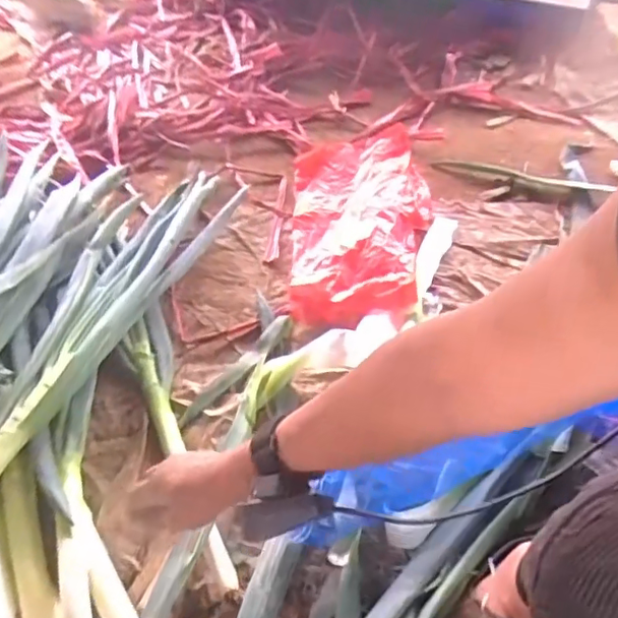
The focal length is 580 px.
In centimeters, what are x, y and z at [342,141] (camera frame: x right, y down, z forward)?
(6.4, -29.9, 109.0)

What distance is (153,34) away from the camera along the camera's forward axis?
1397mm

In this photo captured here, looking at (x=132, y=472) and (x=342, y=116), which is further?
(x=342, y=116)

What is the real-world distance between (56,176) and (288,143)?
41.1 cm

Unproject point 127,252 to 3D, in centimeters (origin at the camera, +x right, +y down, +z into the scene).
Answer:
(-28.4, -8.5, 95.4)

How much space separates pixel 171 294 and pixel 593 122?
0.87 metres

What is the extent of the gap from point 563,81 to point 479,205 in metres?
0.46

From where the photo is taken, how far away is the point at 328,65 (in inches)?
50.79

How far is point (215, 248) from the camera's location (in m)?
0.96

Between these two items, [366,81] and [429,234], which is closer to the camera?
[429,234]

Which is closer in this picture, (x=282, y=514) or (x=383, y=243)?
(x=282, y=514)

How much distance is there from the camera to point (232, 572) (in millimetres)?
577

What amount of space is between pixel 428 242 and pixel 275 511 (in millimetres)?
621

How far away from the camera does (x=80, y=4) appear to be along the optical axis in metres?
1.42

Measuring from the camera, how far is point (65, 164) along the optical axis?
1085 millimetres

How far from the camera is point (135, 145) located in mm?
1155

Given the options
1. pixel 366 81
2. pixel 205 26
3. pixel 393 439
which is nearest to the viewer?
pixel 393 439

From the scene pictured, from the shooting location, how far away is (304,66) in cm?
128.5

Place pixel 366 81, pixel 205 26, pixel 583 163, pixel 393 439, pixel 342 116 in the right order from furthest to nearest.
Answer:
pixel 205 26 > pixel 366 81 > pixel 342 116 > pixel 583 163 > pixel 393 439

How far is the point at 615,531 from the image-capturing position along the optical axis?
29.5cm

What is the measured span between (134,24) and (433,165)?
823mm

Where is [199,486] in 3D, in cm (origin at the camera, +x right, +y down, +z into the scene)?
(-9.1, 14.9, 47.9)

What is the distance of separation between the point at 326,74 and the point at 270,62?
119mm
